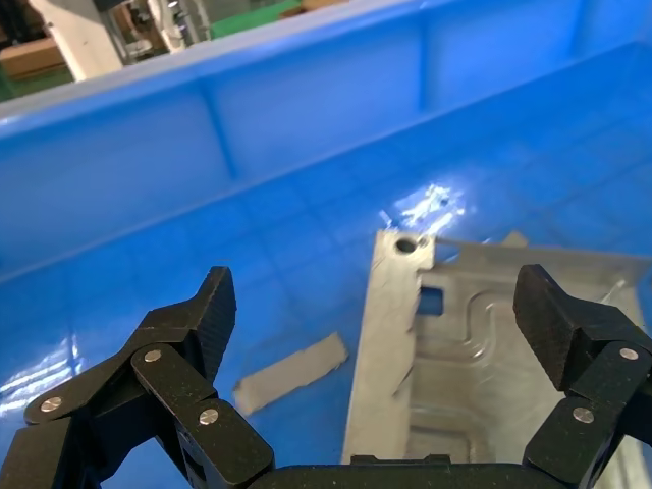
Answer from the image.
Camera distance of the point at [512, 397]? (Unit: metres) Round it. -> 0.20m.
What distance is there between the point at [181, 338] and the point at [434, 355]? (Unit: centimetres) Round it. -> 14cm.
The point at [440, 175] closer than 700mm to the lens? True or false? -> True.
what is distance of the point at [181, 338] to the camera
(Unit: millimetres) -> 118mm.
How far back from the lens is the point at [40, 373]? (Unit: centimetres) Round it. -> 25cm.
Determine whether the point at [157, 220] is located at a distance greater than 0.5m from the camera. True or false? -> False.
